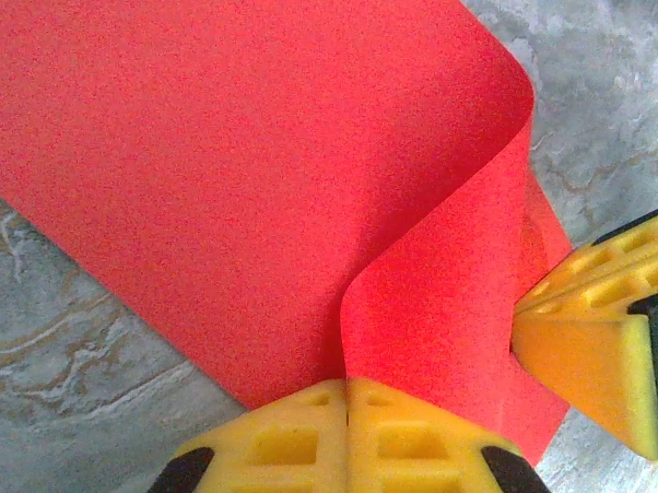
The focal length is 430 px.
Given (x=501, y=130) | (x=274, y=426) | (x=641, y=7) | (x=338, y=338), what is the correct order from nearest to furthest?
(x=274, y=426), (x=338, y=338), (x=501, y=130), (x=641, y=7)

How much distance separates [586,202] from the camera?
0.14 meters

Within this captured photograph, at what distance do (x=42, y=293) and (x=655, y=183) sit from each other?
19.3 centimetres

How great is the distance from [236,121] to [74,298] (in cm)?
4.2

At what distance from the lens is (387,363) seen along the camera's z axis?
0.10 m

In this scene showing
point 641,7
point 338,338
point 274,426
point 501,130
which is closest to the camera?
point 274,426

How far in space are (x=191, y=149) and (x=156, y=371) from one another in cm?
4.1

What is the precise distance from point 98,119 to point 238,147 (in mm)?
24

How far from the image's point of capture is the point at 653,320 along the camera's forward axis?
0.08 metres

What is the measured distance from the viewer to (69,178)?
70mm

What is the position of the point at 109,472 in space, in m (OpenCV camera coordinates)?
(-0.039, 0.040, 0.076)

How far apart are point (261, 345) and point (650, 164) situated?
158 mm

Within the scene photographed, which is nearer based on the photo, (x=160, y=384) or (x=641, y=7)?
(x=160, y=384)

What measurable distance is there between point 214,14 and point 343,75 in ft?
0.09

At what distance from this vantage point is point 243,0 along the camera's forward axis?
0.08 metres

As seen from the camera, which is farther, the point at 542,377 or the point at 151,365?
the point at 542,377

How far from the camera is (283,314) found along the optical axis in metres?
0.09

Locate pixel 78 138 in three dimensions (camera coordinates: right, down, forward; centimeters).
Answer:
(-4.1, -1.8, 7.1)

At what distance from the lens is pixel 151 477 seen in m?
0.08

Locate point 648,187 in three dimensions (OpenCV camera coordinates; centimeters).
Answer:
(11.9, -2.2, 15.5)

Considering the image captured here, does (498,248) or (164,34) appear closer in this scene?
(164,34)

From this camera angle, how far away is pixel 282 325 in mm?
88

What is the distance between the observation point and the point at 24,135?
67 mm
